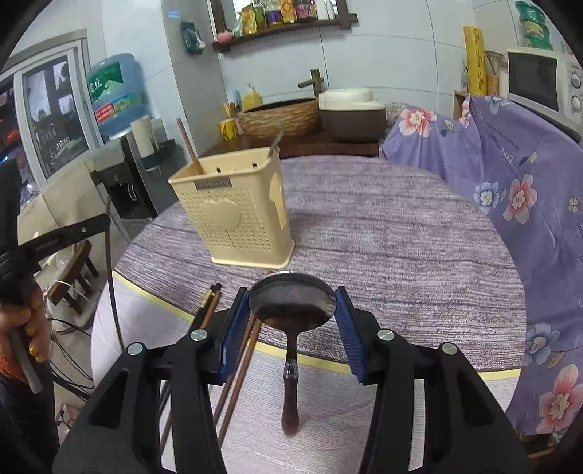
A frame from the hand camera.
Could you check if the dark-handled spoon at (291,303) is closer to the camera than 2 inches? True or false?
false
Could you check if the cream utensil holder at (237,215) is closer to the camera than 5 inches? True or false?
false
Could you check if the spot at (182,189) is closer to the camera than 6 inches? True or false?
false
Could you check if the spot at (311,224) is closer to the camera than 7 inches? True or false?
false
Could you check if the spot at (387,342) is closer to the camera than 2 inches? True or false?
false
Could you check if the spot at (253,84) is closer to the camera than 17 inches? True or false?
false
